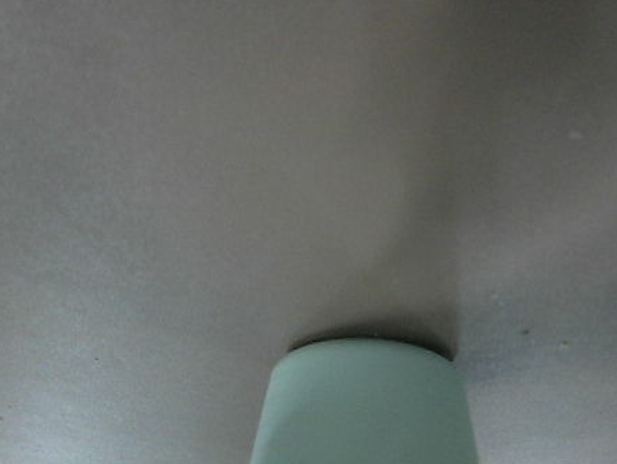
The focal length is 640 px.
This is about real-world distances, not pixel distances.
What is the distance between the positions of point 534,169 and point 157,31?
6.4 centimetres

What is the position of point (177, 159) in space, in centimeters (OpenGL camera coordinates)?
(-2.3, 1.3, -11.2)

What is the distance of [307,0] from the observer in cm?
8.0

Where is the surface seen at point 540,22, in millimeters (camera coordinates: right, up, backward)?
(29, 27, -80)

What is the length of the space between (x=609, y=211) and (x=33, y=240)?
0.118 meters

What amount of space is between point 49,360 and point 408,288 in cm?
13.0

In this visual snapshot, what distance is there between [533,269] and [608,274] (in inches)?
0.64

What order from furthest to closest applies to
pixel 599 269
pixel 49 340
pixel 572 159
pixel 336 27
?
1. pixel 49 340
2. pixel 599 269
3. pixel 572 159
4. pixel 336 27

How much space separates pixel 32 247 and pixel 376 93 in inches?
3.60

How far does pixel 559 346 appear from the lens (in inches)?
6.89

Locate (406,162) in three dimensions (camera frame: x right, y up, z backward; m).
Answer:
(0.016, 0.012, -0.107)

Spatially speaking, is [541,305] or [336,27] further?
[541,305]

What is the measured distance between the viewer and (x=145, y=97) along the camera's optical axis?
9.8cm

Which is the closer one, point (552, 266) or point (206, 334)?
point (552, 266)

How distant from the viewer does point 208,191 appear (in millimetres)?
120

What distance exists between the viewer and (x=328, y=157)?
108 mm

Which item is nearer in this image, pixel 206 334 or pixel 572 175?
pixel 572 175

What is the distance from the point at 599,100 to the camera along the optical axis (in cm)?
9.1

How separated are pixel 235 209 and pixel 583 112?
0.212ft

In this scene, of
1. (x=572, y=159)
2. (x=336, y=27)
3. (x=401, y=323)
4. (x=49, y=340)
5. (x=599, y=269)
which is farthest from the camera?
(x=49, y=340)

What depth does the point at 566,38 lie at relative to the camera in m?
0.081

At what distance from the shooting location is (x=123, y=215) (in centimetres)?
13.0

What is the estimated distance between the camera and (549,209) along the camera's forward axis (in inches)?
4.59
